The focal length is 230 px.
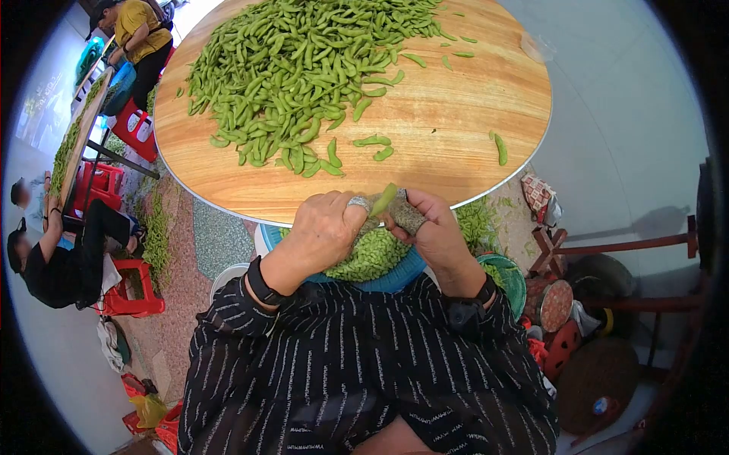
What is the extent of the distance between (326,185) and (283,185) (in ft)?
0.22

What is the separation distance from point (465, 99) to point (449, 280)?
0.32 m

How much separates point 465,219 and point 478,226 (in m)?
0.08

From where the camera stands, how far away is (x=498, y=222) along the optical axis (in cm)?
106.2

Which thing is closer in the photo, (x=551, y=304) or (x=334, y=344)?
(x=334, y=344)

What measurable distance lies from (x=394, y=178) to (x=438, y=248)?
0.15 metres

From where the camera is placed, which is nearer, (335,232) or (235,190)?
(335,232)

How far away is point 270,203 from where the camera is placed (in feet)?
1.10

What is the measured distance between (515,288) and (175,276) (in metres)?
1.74

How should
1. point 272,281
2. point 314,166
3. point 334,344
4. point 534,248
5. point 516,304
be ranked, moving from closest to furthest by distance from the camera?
point 334,344 < point 272,281 < point 314,166 < point 516,304 < point 534,248

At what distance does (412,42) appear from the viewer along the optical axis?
1.262ft

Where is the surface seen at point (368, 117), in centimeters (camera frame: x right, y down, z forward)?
(1.2, -16.5, 35.6)

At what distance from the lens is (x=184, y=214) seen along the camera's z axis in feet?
3.64

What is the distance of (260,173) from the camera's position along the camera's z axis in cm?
34.1

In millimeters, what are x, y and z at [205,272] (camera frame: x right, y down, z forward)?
(-866, 306, 1062)

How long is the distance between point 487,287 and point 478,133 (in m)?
0.26

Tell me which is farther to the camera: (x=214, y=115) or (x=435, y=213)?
(x=214, y=115)

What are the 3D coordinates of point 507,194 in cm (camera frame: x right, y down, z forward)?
(80.1, -12.7, 108.5)

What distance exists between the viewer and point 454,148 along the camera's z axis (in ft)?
1.13

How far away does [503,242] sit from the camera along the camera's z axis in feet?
3.42

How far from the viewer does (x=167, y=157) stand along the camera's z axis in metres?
0.36

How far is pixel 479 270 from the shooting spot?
0.802 feet

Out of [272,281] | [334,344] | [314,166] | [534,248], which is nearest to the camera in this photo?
[334,344]
